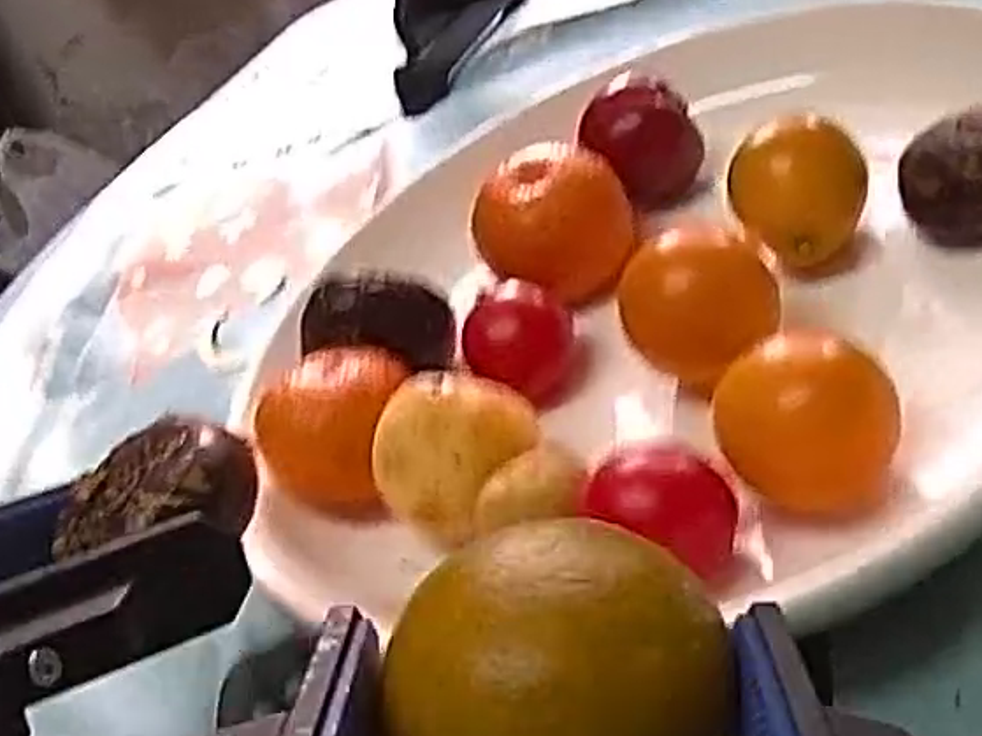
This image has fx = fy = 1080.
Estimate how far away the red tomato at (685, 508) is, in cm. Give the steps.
True size ≈ 3.0 cm
Endpoints: (600, 461), (735, 535)
Size in the image = sqrt((735 - 600)^2 + (535 - 461)^2) = 154 px
Distance = focal length * true size / size in the image = 1080 * 3.0 / 154 = 21.0 cm
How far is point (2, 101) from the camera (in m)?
1.572
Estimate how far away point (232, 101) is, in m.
0.701
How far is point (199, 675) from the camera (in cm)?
26.8
